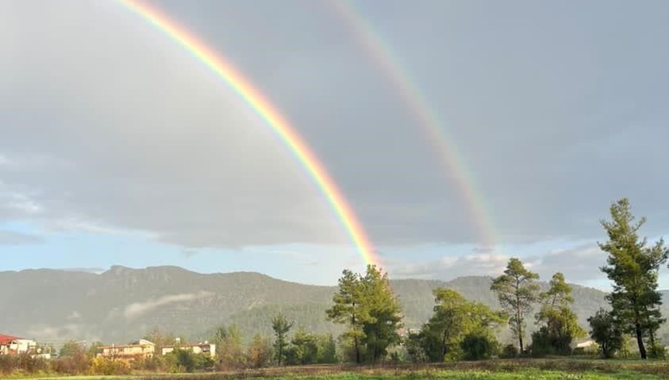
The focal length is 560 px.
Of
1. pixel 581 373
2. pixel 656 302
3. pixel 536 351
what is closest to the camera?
pixel 581 373

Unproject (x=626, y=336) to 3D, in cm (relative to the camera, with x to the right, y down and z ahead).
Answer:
(3365, 1694, 6412)

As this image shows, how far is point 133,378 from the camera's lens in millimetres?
53188

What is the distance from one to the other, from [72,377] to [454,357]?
161 ft

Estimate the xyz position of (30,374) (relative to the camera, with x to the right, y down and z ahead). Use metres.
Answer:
(-38.95, 23.72, 71.38)

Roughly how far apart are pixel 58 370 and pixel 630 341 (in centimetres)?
7486

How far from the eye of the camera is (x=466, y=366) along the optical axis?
46312 mm

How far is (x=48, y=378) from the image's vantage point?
60.2m

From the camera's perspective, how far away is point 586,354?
69.4m

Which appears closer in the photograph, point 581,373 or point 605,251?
point 581,373

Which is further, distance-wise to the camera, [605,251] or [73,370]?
[73,370]

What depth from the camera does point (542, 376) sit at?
30078 mm

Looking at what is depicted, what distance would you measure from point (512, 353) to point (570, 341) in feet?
25.1

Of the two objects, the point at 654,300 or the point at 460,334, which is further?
the point at 460,334

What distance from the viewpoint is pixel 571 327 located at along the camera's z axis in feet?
245

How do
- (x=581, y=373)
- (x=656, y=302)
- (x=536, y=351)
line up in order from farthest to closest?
1. (x=536, y=351)
2. (x=656, y=302)
3. (x=581, y=373)

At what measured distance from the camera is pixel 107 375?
74.7 m

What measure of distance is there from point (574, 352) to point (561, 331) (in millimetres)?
2984

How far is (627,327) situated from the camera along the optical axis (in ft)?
198

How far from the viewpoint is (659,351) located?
59.4 m

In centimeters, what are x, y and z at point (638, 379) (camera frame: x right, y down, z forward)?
(1574, 983, 2880)

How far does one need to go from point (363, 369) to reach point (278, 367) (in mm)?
29883

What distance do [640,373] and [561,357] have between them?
29658 mm
